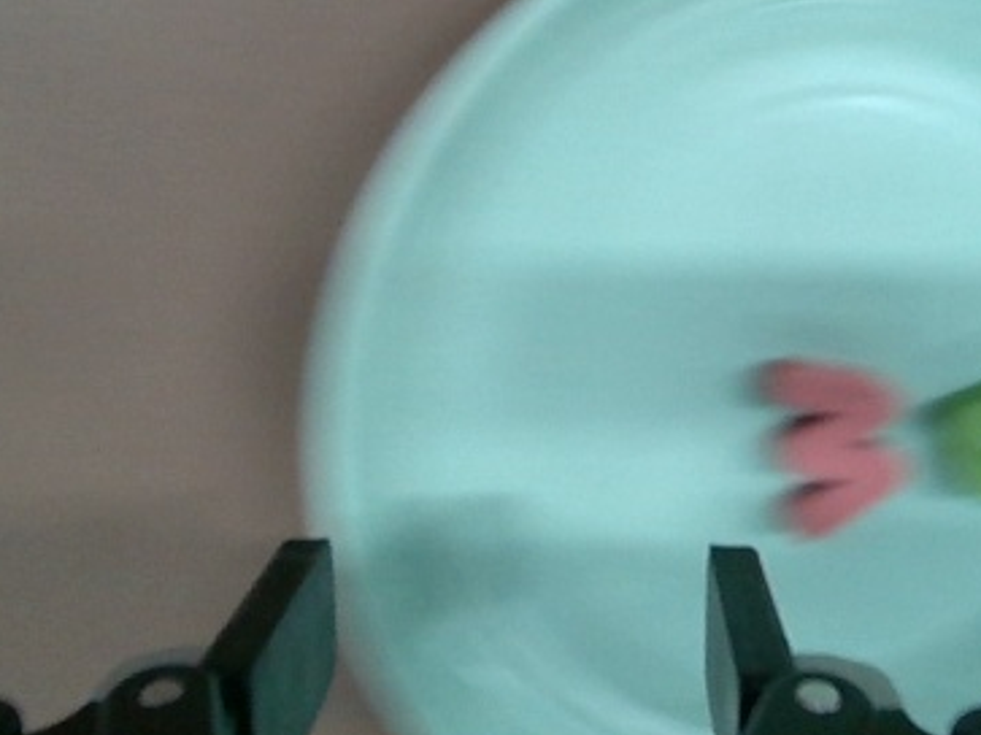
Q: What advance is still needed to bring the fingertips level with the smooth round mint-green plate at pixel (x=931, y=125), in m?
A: 0.044 metres
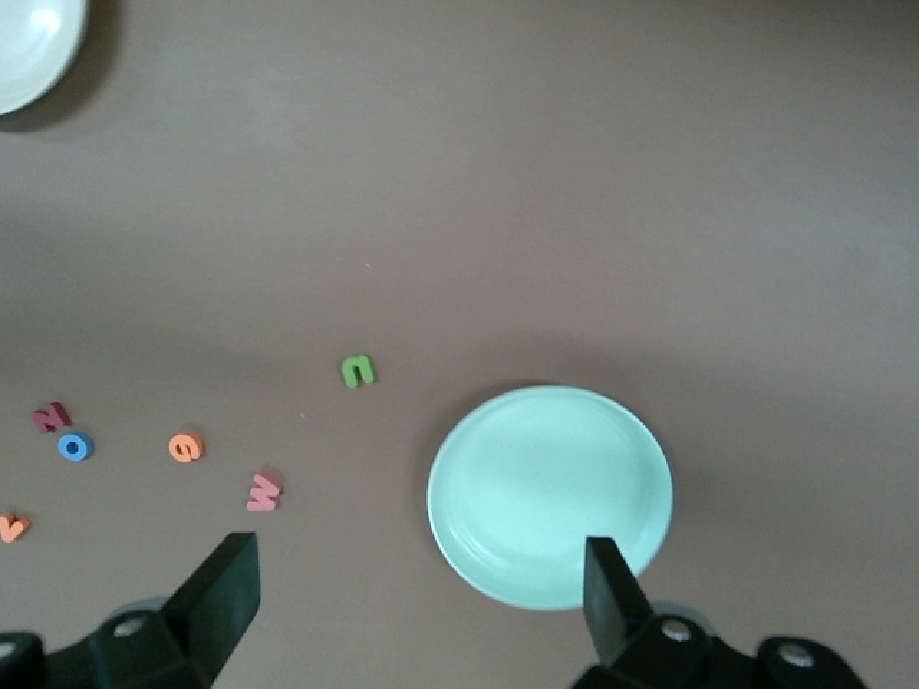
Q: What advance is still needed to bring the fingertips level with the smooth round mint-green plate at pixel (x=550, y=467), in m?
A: 0.294 metres
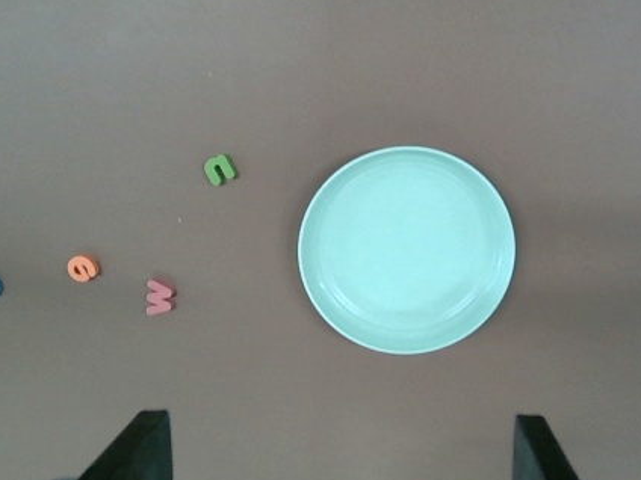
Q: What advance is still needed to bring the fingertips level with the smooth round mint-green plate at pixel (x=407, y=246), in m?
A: 0.391 metres
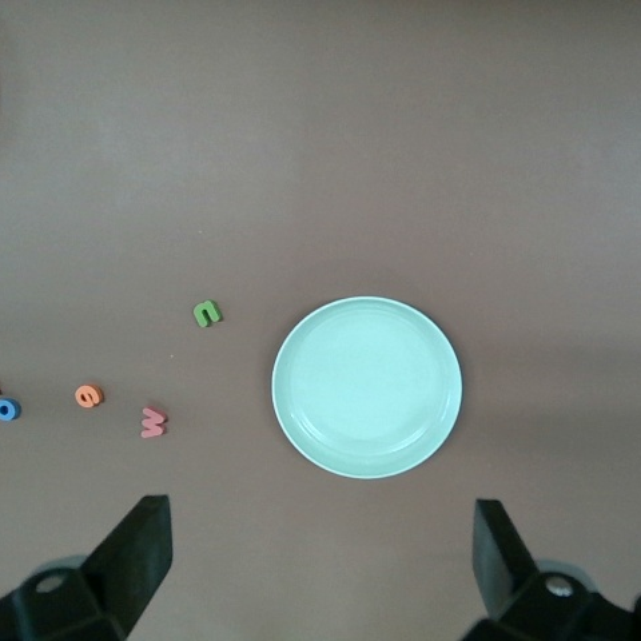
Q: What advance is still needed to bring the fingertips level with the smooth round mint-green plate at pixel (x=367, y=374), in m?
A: 0.391 metres
